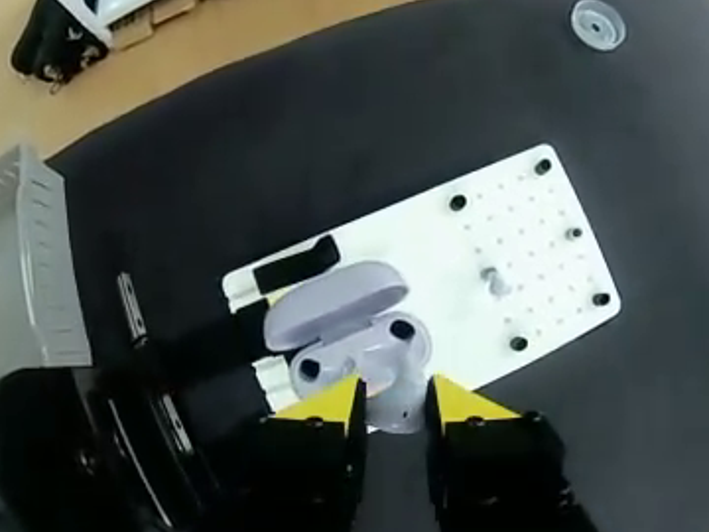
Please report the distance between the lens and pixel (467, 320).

12.2 in

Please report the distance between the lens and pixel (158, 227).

13.7 in

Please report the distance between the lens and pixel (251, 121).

13.7 in

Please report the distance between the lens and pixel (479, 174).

12.5 in

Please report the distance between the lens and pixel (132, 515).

4.5 in

